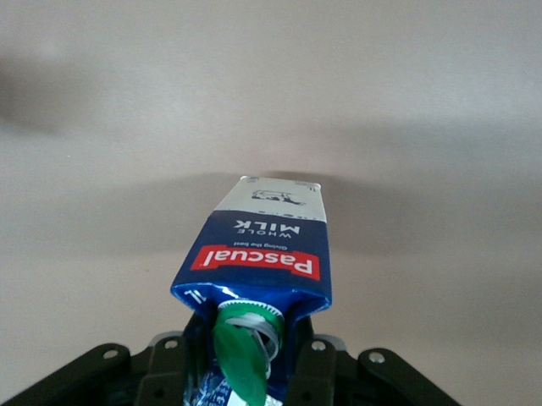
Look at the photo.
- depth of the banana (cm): not in view
- milk pixel: (x=258, y=254)
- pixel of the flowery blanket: flowery blanket not visible
